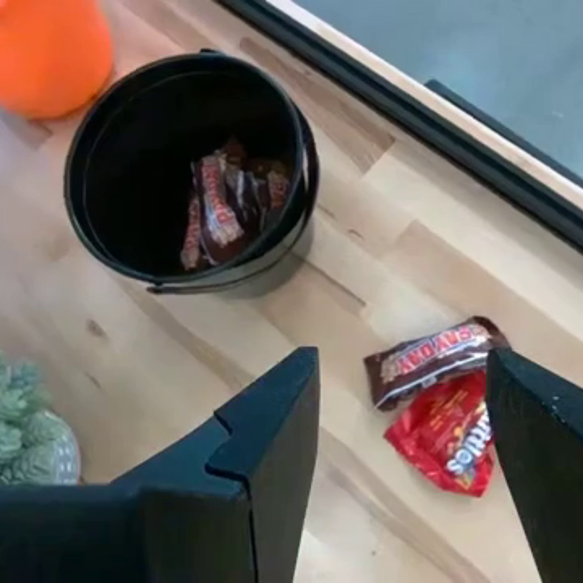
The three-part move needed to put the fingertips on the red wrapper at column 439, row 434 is 0.037 m to the right, 0.159 m down and 0.198 m forward.
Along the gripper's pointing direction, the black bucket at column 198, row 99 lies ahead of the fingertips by 0.277 m.
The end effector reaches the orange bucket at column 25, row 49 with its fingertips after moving 0.252 m to the left, 0.084 m up and 0.306 m forward.
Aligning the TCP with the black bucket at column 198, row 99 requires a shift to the left.
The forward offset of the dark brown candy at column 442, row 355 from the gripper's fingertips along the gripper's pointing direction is 0.216 m.
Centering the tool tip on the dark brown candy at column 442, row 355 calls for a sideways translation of 0.039 m to the right.
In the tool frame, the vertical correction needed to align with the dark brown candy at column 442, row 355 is 0.109 m down.
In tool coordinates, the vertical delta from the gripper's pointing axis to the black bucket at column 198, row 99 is 0.050 m up.
